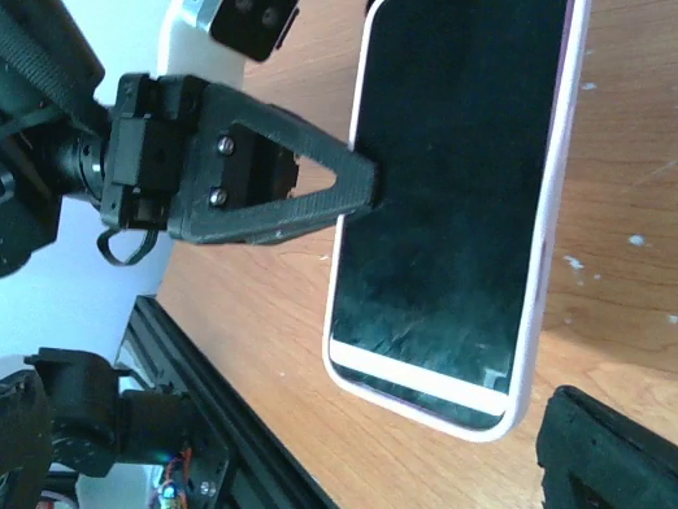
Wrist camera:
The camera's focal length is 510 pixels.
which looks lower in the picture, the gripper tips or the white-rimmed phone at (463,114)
the gripper tips
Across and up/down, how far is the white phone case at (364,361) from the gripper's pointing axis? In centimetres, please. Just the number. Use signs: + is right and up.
(2.4, -5.5)
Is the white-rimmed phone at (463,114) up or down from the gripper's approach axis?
up
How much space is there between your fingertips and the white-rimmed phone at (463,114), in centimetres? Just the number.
11.0
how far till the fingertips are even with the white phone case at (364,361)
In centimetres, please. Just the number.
7.0
